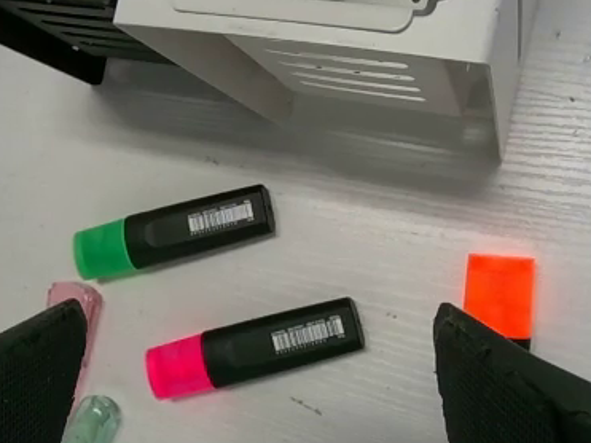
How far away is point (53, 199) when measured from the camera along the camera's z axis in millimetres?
342

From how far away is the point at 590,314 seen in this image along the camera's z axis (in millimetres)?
251

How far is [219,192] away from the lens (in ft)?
1.02

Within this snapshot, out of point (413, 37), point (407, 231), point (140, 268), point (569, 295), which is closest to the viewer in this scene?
point (413, 37)

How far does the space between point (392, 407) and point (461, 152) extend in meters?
0.12

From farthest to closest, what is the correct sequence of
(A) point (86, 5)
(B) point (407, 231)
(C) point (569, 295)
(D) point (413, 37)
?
(B) point (407, 231)
(C) point (569, 295)
(A) point (86, 5)
(D) point (413, 37)

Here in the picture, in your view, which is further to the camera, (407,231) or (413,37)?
(407,231)

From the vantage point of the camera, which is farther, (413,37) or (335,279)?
(335,279)

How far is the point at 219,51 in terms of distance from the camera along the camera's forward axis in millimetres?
232

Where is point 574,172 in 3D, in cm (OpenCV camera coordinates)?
(11.4, -2.0, 25.8)

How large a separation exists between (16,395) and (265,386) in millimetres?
193

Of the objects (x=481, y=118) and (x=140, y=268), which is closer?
(x=481, y=118)

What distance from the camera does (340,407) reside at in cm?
28.1

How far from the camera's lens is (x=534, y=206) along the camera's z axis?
0.26m

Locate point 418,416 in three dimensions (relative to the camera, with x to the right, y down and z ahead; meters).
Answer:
(0.053, 0.085, 0.269)

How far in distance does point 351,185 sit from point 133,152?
119 mm

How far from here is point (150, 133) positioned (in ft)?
1.07

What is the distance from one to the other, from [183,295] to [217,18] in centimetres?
17.2

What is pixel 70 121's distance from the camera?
34.2 centimetres

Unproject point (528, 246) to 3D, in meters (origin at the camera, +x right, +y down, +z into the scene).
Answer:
(0.097, 0.010, 0.261)

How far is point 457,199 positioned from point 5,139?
0.25 metres

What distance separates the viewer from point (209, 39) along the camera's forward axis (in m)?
0.22

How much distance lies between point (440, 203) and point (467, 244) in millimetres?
21
